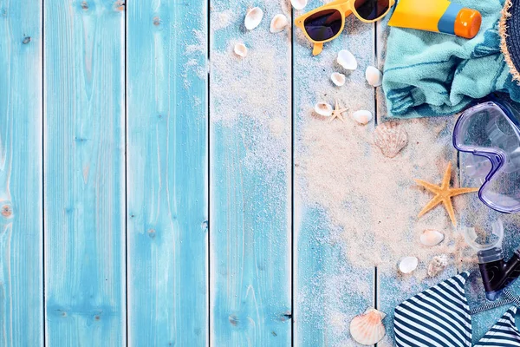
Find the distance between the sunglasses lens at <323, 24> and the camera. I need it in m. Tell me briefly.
Depth: 1.3 m.
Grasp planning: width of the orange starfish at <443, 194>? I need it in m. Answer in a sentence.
My estimate is 0.1 m.
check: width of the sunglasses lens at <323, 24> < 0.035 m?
No
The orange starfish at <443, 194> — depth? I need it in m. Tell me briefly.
Estimated at 1.3 m.
